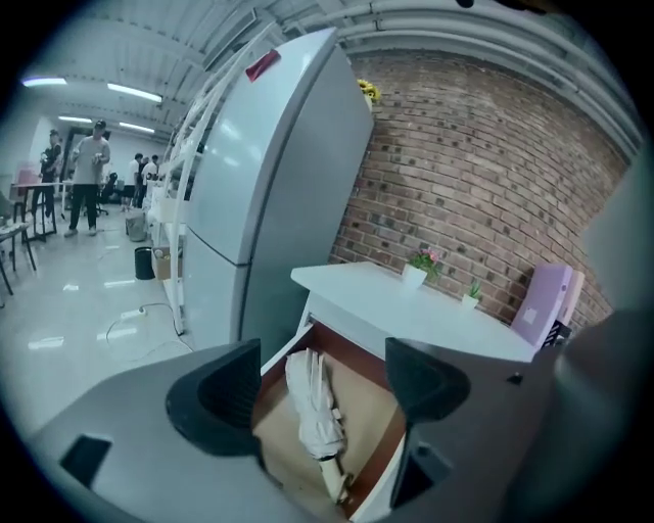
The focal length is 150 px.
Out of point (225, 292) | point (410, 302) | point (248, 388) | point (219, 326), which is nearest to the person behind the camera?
point (248, 388)

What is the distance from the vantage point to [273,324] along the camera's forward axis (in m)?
0.632

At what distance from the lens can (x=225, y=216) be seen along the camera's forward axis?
0.389 meters

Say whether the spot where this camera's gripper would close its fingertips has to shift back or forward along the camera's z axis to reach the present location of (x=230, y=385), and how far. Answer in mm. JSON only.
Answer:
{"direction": "back", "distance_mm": 60}

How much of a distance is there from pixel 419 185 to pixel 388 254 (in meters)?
0.400

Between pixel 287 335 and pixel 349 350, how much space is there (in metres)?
0.555

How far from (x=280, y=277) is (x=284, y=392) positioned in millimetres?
373

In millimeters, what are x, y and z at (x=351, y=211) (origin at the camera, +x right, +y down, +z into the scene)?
(145, -289, 861)

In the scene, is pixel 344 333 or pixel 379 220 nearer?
pixel 344 333

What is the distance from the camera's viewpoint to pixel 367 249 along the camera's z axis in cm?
83.0

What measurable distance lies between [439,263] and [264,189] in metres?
0.797

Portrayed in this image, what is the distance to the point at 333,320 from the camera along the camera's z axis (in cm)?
32.5

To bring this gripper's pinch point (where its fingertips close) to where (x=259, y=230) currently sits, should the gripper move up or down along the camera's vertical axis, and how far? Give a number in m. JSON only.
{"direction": "up", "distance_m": 0.139}

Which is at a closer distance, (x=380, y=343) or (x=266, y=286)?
(x=380, y=343)

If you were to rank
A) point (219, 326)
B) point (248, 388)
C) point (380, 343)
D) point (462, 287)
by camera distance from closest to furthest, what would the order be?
point (248, 388), point (380, 343), point (219, 326), point (462, 287)

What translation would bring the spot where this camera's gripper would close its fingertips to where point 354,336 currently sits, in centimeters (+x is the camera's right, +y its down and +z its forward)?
(5.1, 10.4, 19.4)

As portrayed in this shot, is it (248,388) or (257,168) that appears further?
(257,168)

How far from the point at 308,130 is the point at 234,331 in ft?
2.216

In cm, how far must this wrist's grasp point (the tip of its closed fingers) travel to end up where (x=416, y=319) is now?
21.2

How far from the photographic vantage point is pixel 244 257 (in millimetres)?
385

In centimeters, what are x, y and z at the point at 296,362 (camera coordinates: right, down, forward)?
(-6.4, 22.3, 30.4)

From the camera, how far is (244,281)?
1.375 feet

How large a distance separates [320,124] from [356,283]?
50.0 cm

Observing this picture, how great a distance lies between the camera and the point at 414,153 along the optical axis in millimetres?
665

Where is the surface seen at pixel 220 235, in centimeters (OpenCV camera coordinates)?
(-31.3, -7.9, 40.3)

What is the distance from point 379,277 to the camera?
1.706ft

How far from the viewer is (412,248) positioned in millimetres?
718
